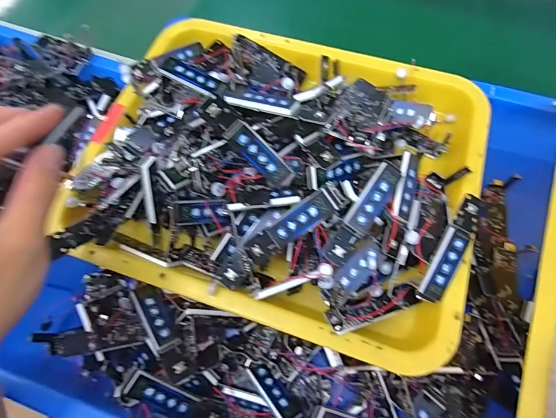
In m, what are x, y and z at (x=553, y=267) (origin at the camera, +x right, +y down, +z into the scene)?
(0.185, 0.039, 0.231)

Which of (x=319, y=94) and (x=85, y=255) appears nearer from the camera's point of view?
(x=319, y=94)

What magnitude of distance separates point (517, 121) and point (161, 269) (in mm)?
344

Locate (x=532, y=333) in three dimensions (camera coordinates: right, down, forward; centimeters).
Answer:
(16.3, 7.9, 22.3)

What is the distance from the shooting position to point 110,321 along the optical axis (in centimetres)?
32.0

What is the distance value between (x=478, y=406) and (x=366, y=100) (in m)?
0.26

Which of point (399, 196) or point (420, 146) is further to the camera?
point (420, 146)

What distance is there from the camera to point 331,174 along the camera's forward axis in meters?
0.26

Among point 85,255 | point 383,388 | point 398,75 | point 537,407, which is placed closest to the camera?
point 537,407

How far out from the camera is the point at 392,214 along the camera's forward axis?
244mm

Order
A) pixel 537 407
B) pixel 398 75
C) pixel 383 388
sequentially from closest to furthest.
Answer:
pixel 537 407, pixel 383 388, pixel 398 75

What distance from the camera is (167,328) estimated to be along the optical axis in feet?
0.89

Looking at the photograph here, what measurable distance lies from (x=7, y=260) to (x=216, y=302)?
0.12 meters

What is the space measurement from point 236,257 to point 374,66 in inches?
8.68

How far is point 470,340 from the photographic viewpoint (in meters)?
0.29

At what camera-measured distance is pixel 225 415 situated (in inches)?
11.11

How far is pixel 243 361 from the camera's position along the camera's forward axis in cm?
28.6

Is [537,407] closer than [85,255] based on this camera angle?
Yes

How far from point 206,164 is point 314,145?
0.08 meters

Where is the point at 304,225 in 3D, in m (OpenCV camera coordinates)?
(0.018, 0.010, 0.235)

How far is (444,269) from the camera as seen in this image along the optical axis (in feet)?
0.79

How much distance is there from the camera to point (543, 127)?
304 mm

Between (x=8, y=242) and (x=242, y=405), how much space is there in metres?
0.20
